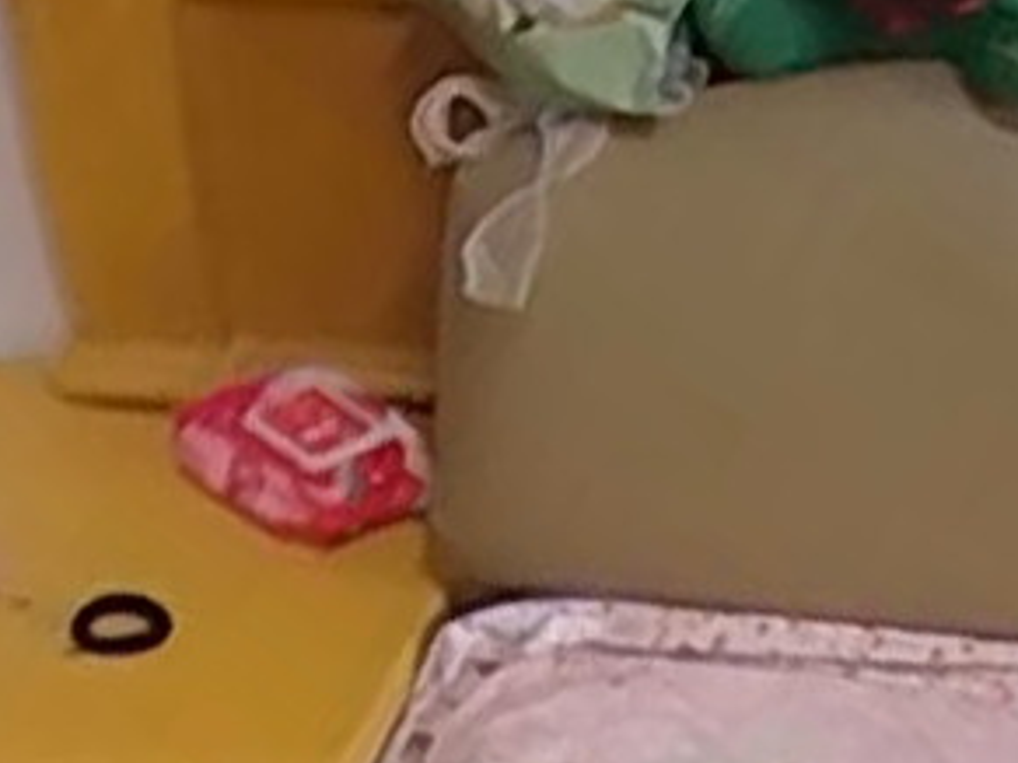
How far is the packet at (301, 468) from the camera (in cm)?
146.0
